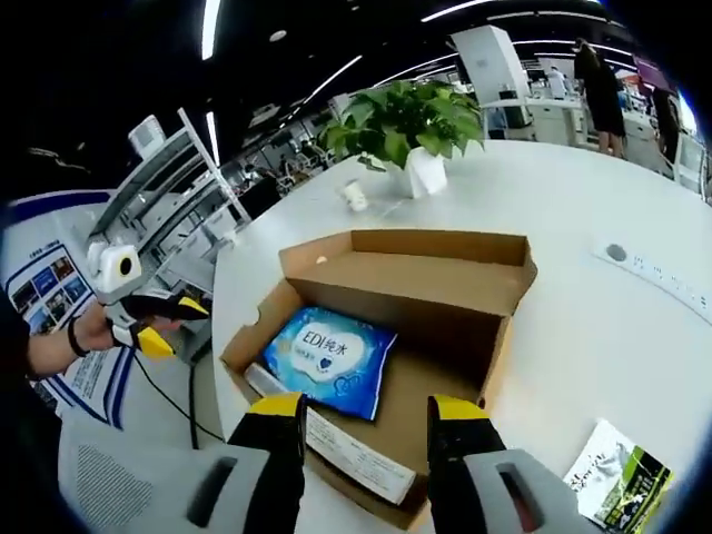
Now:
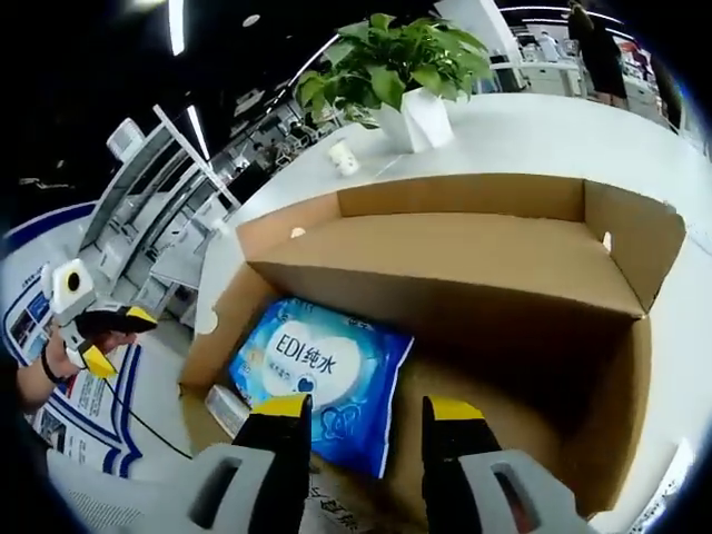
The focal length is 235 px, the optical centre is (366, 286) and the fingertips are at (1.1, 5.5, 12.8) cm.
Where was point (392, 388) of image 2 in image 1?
[381, 363]
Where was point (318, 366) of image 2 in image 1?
[335, 350]
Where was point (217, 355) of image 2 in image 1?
[255, 342]
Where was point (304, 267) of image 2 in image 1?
[328, 285]
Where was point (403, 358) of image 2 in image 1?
[389, 346]
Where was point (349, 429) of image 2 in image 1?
[353, 389]
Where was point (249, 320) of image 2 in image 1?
[281, 320]
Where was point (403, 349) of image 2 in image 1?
[390, 341]
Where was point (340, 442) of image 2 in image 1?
[347, 397]
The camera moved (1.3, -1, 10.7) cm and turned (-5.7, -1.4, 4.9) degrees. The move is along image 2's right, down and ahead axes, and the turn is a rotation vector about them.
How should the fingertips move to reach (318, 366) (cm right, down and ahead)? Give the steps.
In image 1: (335, 350)
Lens distortion: small
With the camera's turn undone = (335, 350) rotated by (5.7, 1.4, -4.9) degrees = (346, 327)
Disparity in y = 327 - 366 = -39 px
Pixels from centre = 327 - 286 = 41 px
Depth = (focal length · move down - pixels from centre · move ahead) / disparity = (235 · (-1) - 41 · 10.7) / (-39) = (-235 - 438.7) / (-39) = -673.7 / (-39) = 17.3 cm
Right of the camera ≈ -3.7 cm
Down from the camera ≈ 6.3 cm
From the fingertips = (right, down, depth) - fingertips = (-3.7, 6.3, 17.3) - (1.1, 5.5, 12.8) = (-4.8, 0.8, 4.5) cm
Would closing now pinch that exact spot? no
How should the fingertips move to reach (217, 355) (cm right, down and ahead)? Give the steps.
In image 1: (255, 342)
Lens distortion: too large to triangulate
Depth by eye ≈ 20.2 cm
Right of the camera ≈ -15.5 cm
Down from the camera ≈ 7.2 cm
From the fingertips = (right, down, depth) - fingertips = (-15.5, 7.2, 20.2) - (1.1, 5.5, 12.8) = (-16.6, 1.7, 7.4) cm
Would closing now pinch that exact spot? no
